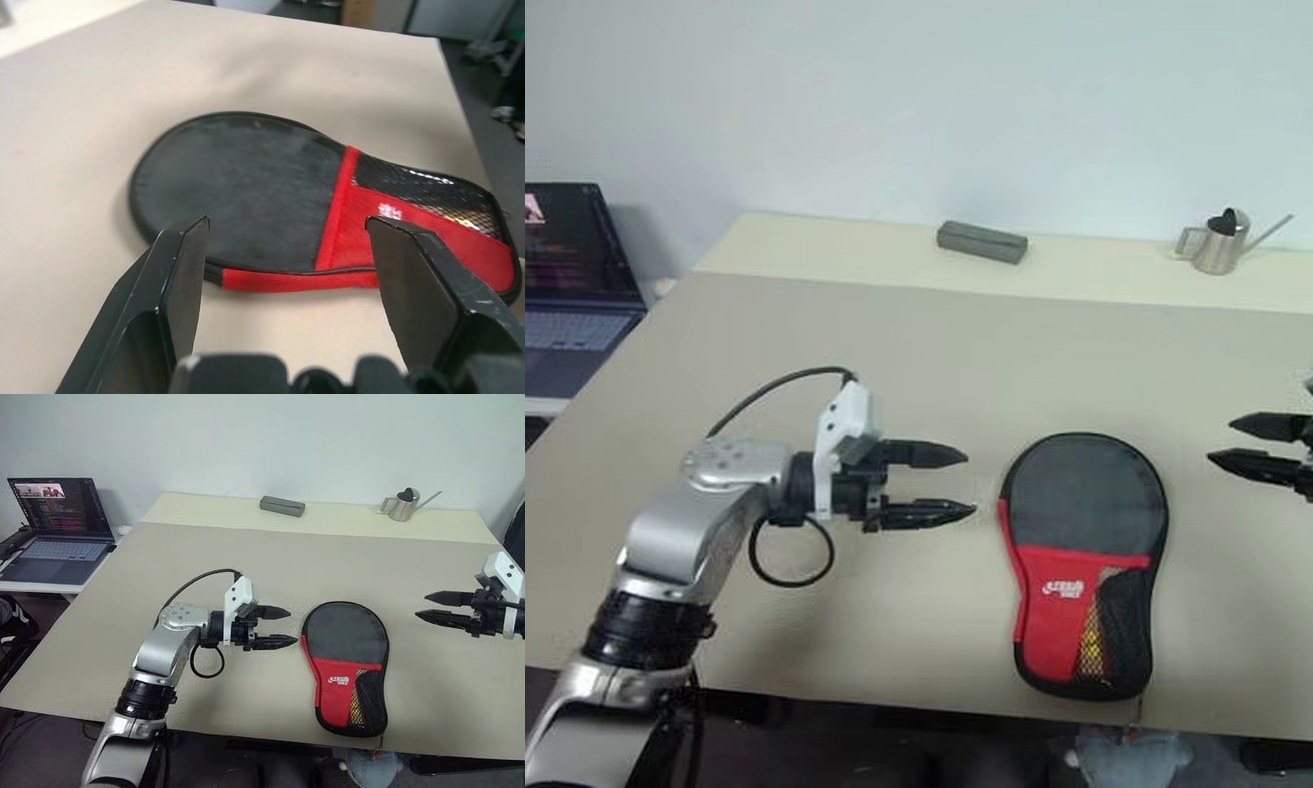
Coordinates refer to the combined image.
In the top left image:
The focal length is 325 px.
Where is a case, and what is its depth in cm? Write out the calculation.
Position in the image: (246, 189)
Edge pixels: (128, 195), (500, 214)
Size in the image = sqrt((500 - 128)**2 + (214 - 195)**2) = 372 px
True size ~ 26.8 cm
Distance from the camera = focal length * true size / size in the image = 325 * 26.8 / 372 = 23.4 cm
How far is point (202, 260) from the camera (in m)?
0.092
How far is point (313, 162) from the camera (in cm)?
27.1
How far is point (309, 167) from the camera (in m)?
0.267
